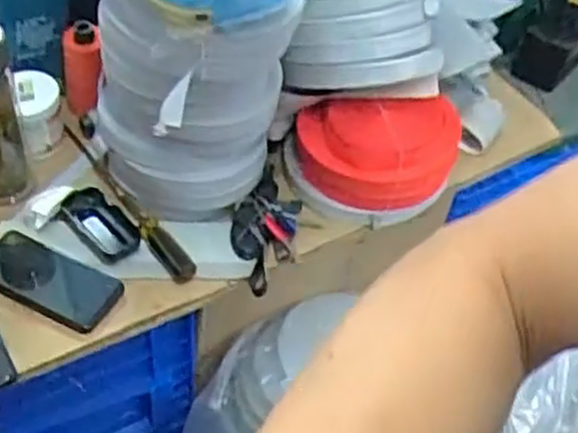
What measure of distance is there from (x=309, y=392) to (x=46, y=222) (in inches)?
24.55

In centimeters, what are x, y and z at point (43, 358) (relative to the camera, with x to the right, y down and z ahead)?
(-25.0, 14.4, 77.2)

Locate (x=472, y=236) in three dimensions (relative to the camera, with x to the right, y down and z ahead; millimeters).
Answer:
(81, 10, 367)

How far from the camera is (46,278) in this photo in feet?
3.405

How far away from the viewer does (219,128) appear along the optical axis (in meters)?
0.853

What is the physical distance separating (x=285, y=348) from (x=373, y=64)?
0.372 meters

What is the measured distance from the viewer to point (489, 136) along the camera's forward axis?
3.435ft

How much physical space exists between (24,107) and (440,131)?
1.590 feet

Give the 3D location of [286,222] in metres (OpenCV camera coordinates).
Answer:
(-0.005, 0.009, 0.919)

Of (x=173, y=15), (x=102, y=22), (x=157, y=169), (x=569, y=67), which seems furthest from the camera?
(x=569, y=67)

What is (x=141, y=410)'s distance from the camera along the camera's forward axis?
1023 mm

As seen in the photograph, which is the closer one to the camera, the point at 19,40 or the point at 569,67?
the point at 19,40

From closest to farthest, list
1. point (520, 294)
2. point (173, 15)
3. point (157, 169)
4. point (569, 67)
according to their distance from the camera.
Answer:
1. point (520, 294)
2. point (173, 15)
3. point (157, 169)
4. point (569, 67)

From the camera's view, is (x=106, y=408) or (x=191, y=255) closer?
(x=191, y=255)

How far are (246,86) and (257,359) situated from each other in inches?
14.56

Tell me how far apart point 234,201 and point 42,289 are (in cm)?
31.6

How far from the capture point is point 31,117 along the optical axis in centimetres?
92.7

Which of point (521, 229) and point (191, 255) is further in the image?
point (191, 255)

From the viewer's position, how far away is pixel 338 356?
0.334 metres

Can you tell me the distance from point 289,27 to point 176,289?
0.293m

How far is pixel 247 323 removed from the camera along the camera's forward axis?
1087 millimetres

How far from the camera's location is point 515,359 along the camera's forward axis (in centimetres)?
33.6

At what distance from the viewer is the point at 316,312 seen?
106.8 centimetres
